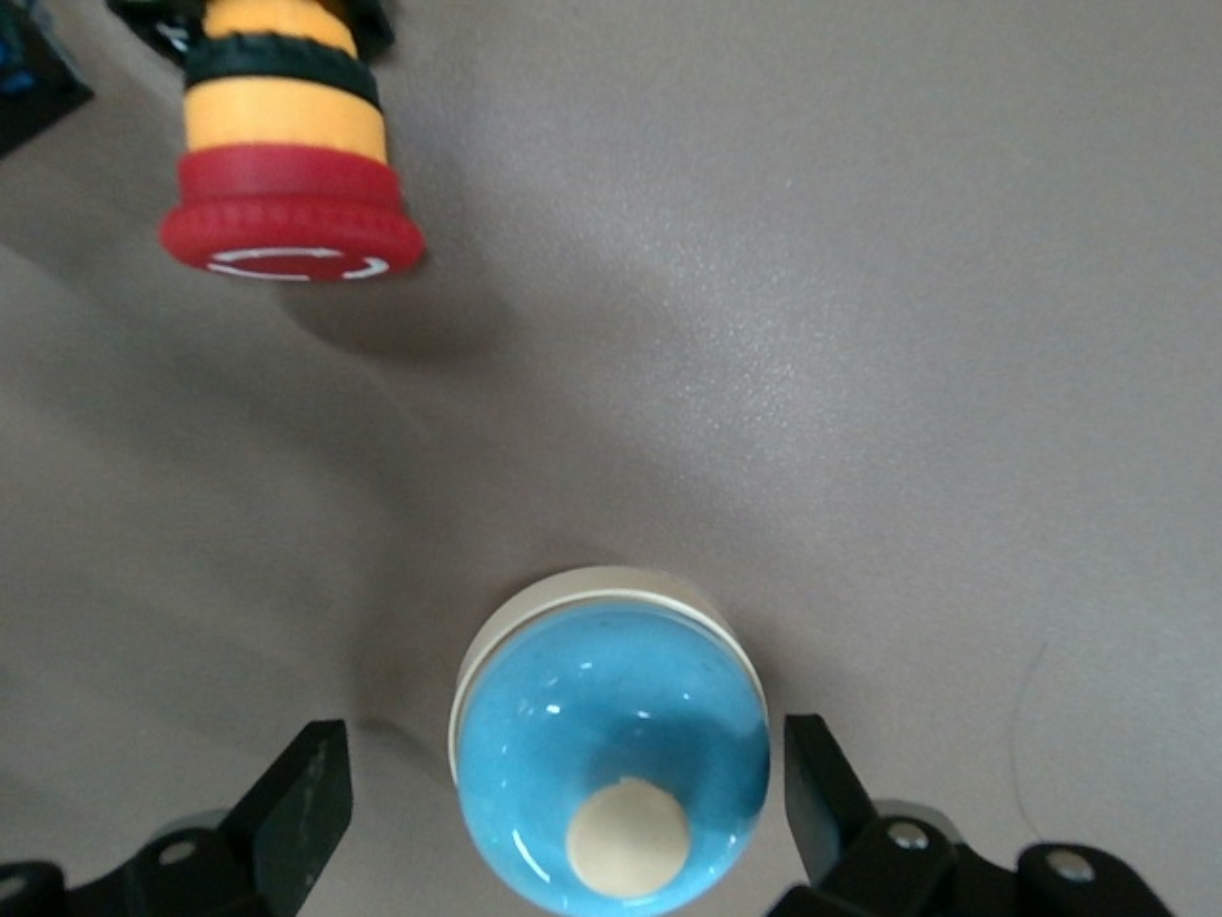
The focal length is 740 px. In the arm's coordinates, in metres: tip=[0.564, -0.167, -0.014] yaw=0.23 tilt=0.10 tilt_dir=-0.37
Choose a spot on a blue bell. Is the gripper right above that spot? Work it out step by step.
Blue bell: pixel (611, 765)
Spot straight below the gripper: (566, 730)
Gap right in the image ~ 0.006 m
Gap up in the image ~ 0.018 m, after correcting for the viewing angle (in raw pixels, the point is below the landing spot)
Image right, in the arm's axes = (cos(yaw), sin(yaw)) = (cos(0.23), sin(0.23)) = (0.974, 0.228)
Image up, in the arm's axes = (-sin(yaw), cos(yaw)) = (-0.228, 0.974)
Move = gap right * image right + gap up * image up = 0.006 * (0.974, 0.228) + 0.018 * (-0.228, 0.974) = (0.002, 0.019) m
New position = tip + move = (0.564, -0.167) + (0.002, 0.019) = (0.566, -0.148) m
Length of the move = sqrt(0.002**2 + 0.019**2) = 0.019 m
Lined up (within 0.02 m)? 0.019 < 0.02, so yes
